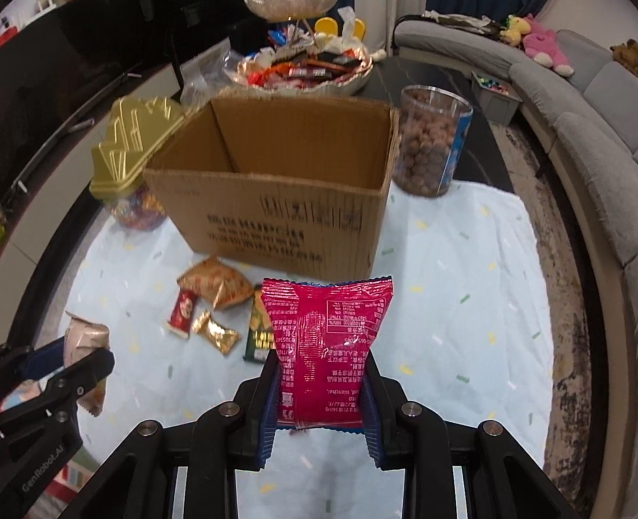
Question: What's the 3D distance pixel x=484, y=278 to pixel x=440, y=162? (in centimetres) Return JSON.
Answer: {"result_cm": 16.3}

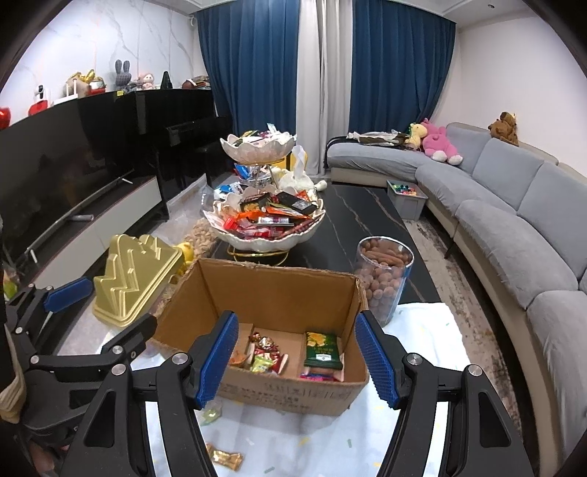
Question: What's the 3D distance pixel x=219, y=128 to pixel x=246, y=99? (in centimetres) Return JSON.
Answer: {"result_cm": 47.0}

